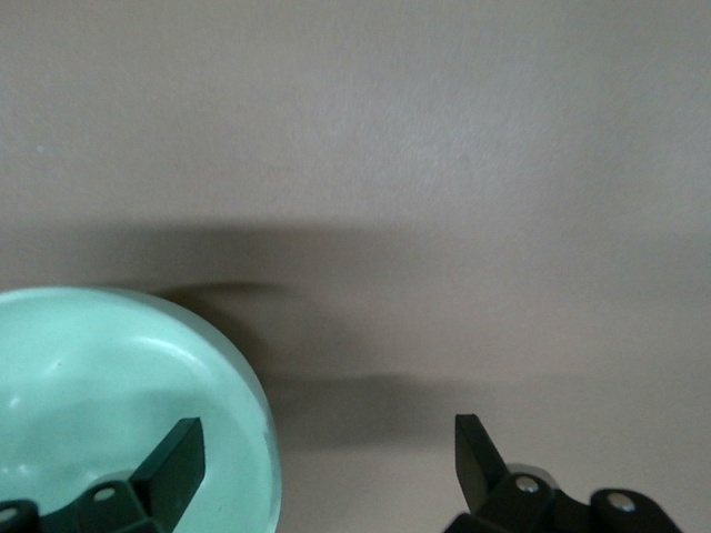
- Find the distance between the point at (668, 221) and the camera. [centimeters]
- It's 18.1 centimeters away.
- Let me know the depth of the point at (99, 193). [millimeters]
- Roughly 169 millimeters.
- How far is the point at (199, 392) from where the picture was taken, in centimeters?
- That's 18.0 centimeters.
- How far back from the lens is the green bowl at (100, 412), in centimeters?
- 18.1 centimeters.
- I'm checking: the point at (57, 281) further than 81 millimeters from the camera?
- yes
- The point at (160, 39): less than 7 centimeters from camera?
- no
